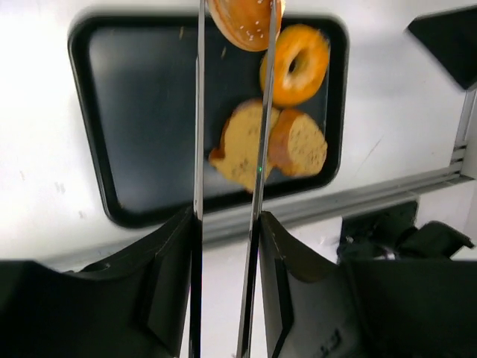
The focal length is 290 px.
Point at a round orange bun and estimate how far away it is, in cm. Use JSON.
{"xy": [242, 20], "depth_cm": 19.1}
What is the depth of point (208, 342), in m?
0.494
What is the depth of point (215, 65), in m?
0.353
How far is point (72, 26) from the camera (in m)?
0.285
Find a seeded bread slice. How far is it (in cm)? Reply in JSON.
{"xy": [297, 143], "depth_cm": 38.4}
